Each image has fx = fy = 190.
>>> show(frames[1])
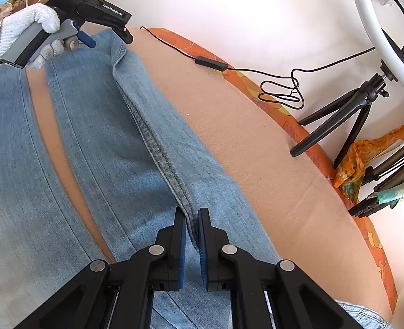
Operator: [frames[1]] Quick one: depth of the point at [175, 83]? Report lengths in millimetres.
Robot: Around 295 mm.
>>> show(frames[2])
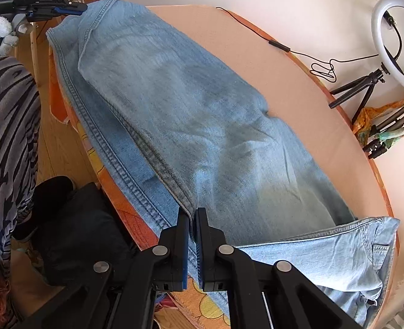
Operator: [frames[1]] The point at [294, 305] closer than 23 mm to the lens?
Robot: No
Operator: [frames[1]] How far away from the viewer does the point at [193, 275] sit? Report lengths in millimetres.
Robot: Roughly 143 mm from the viewpoint.
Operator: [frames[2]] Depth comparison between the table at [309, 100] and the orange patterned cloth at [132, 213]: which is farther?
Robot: I think the table.
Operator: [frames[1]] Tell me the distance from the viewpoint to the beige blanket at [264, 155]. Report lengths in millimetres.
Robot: It's roughly 260 mm from the lens.
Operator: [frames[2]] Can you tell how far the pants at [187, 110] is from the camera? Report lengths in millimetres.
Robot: Depth: 204 mm.
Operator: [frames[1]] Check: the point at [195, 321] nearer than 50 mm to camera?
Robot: No
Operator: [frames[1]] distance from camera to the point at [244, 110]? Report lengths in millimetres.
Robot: Around 303 mm.
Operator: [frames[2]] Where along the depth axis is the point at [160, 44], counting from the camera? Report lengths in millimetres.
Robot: I'd estimate 256 mm.
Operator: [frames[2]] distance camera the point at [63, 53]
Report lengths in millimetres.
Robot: It's roughly 202 mm from the lens.
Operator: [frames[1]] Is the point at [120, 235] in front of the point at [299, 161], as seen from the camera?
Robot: Yes
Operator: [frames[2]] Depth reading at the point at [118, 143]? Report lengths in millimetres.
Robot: Around 173 mm.
